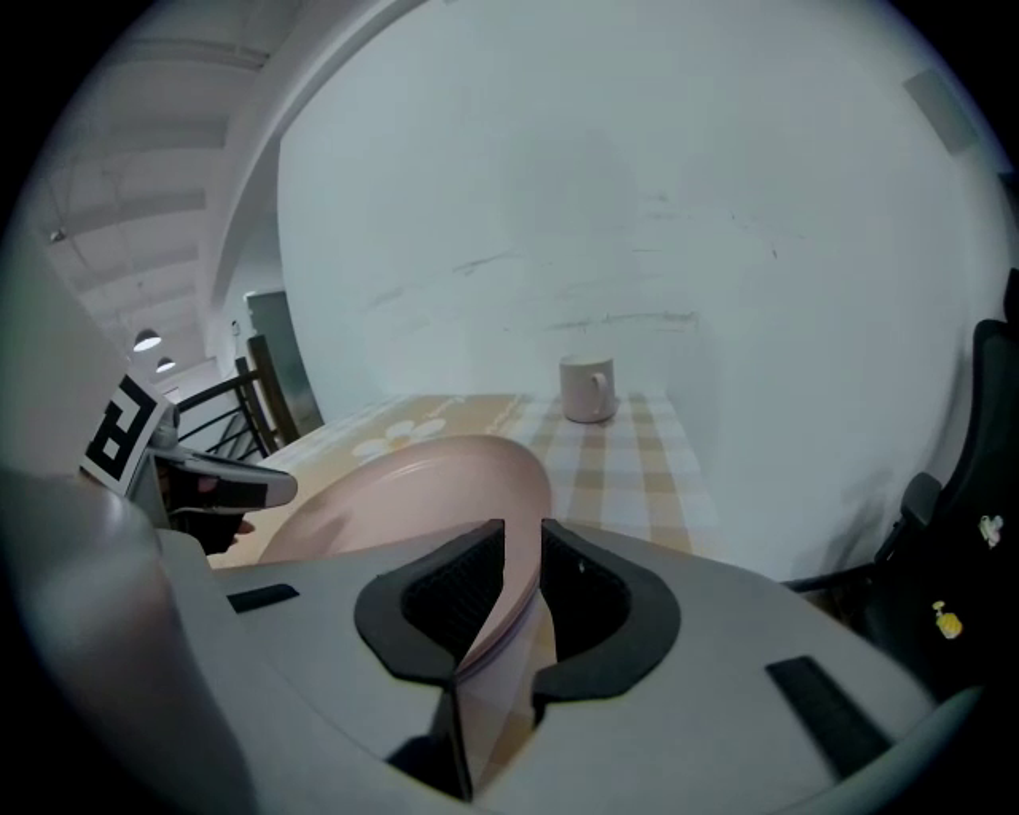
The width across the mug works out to 7.7 centimeters.
